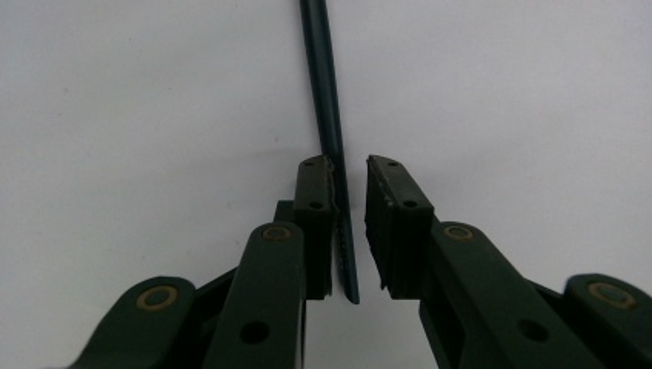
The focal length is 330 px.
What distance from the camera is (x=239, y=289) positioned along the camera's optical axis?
0.058 meters

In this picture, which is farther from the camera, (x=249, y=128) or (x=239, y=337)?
(x=249, y=128)

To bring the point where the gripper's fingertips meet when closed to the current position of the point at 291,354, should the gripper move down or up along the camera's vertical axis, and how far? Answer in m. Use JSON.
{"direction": "down", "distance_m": 0.016}

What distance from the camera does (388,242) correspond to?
0.260 ft

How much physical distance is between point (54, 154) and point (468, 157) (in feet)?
0.449

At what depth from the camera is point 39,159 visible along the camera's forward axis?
103mm

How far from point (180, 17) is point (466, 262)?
0.103 meters

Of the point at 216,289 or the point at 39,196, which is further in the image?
the point at 39,196

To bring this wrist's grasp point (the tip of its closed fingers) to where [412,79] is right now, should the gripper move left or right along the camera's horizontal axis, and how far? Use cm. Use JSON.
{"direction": "right", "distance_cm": 1.9}

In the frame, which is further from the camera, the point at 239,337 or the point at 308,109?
the point at 308,109

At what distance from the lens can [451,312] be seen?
71mm

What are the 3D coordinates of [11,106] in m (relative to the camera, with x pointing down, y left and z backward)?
(-0.023, 0.094, -0.100)

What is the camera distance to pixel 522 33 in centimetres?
11.2

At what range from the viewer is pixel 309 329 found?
12.8cm

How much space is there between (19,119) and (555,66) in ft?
0.575

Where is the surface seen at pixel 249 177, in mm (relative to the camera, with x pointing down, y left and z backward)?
(-2, 26, -112)

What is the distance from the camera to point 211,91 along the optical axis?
4.14 inches

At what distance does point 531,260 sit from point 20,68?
186 millimetres

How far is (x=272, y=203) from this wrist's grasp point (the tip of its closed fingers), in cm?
2.8

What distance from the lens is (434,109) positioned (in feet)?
0.375

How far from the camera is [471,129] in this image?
11.7 cm

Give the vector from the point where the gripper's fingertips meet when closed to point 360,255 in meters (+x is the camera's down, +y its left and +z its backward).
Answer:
(0.019, -0.003, -0.010)

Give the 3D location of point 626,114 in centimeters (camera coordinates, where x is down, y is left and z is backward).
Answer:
(-2.6, -11.1, -12.2)

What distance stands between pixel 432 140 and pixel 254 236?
7.4cm
